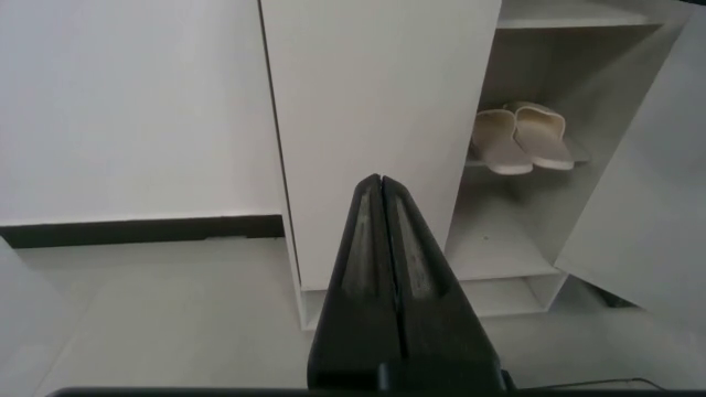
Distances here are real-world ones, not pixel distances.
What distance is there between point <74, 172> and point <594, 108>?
1.048 m.
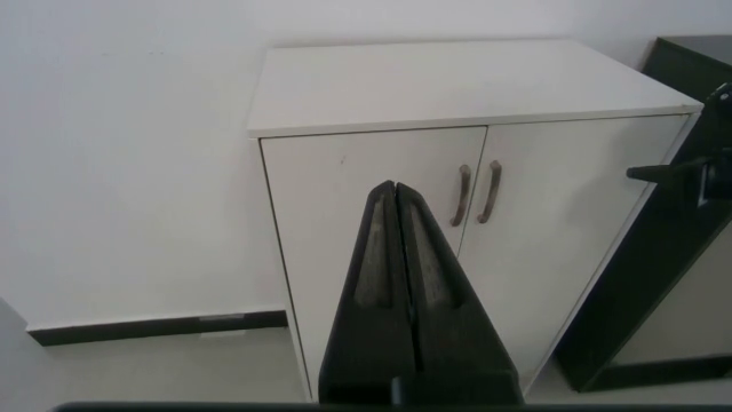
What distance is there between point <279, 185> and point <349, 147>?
0.097 m.
